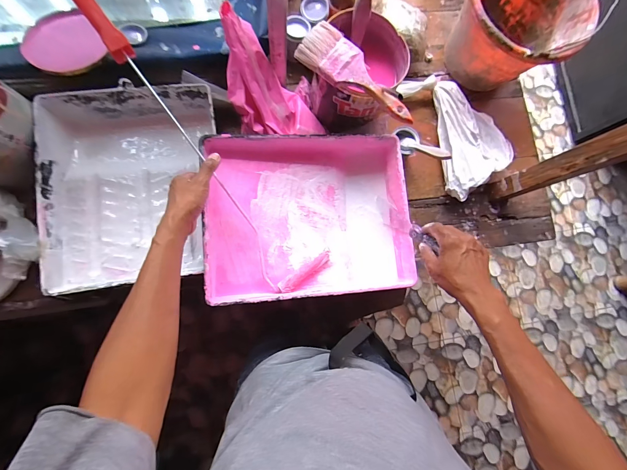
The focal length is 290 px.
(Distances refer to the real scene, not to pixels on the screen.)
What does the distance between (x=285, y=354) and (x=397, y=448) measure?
271 millimetres

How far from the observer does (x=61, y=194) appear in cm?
51.5

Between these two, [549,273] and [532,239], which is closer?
[532,239]

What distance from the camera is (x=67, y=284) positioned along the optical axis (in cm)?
49.3

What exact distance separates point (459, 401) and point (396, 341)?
1.294ft

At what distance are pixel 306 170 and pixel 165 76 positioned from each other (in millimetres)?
375

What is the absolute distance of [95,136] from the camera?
56.0 cm

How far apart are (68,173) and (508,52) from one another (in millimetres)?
818

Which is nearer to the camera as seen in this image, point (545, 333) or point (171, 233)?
point (171, 233)

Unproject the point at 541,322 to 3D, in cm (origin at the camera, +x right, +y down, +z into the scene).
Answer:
(110.0, 42.4, 139.4)

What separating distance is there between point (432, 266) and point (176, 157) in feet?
1.66

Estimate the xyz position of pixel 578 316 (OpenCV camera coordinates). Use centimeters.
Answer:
(132.0, 40.4, 143.9)

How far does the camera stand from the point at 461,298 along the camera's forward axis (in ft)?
1.23

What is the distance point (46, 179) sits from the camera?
0.49m

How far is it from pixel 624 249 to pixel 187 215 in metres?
2.12

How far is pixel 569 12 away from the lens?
555mm

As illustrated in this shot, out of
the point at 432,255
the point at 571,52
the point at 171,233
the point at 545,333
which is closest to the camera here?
the point at 171,233

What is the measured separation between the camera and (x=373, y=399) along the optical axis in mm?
314

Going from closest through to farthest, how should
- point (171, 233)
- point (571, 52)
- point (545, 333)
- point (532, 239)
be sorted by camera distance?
point (171, 233), point (571, 52), point (532, 239), point (545, 333)

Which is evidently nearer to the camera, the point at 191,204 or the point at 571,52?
the point at 191,204

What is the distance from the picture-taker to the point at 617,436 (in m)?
1.41

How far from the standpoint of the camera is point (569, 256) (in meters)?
1.46

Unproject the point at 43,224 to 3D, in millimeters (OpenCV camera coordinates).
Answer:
(-445, -18, 475)
